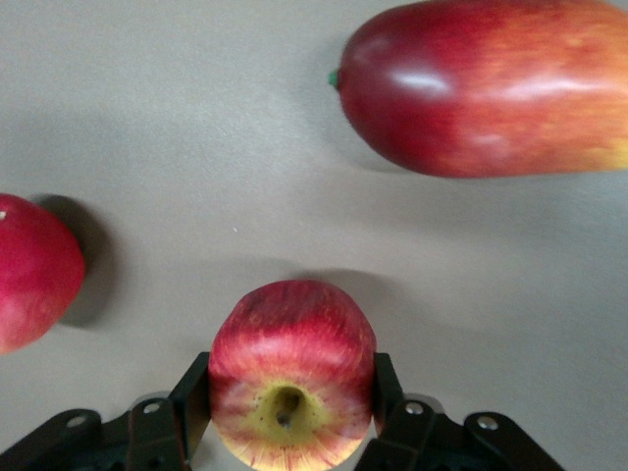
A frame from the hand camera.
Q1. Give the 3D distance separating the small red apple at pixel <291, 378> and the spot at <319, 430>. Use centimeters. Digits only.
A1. 2.2

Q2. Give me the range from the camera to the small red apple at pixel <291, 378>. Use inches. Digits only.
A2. 5.1

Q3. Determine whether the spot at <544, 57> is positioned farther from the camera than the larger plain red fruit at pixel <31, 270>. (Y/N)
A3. N

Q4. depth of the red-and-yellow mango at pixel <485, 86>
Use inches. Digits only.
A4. 4.8

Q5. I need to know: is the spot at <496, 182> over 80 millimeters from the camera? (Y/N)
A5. Y

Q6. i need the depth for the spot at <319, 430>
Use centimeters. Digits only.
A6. 13.3

